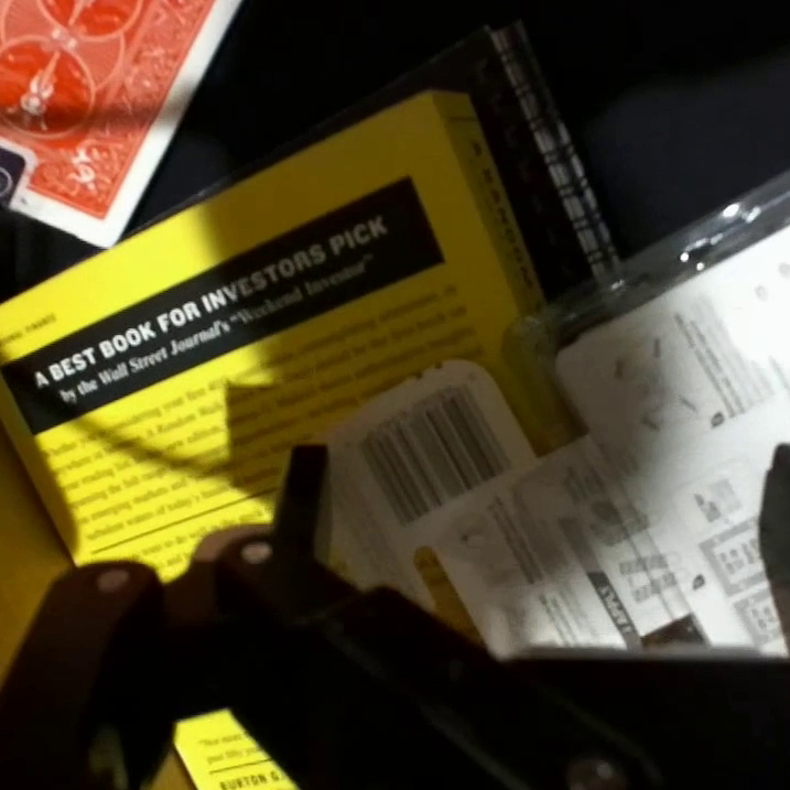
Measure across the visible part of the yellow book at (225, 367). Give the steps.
Actual span: about 13.9 cm
Edge pixels: (21, 455), (521, 241)
Apparent span = sqrt((521 - 21)^2 + (455 - 241)^2) = 544 px
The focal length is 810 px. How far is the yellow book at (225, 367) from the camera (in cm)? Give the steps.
Distance = focal length * actual span / apparent span = 810 * 13.9 / 544 = 20.7 cm
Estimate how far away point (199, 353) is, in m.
0.193
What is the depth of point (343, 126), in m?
0.203
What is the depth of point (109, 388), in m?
0.201
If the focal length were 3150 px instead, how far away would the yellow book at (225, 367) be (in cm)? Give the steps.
Distance = focal length * actual span / apparent span = 3150 * 13.9 / 544 = 80.5 cm
